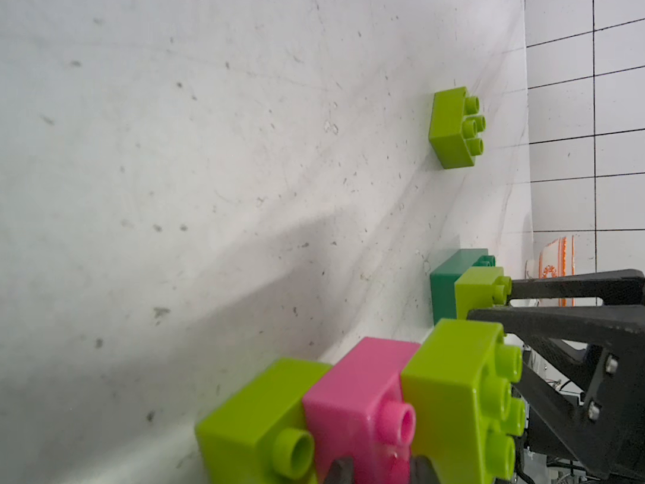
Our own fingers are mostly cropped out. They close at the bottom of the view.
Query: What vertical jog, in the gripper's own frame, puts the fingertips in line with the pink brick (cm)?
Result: up by 1.8
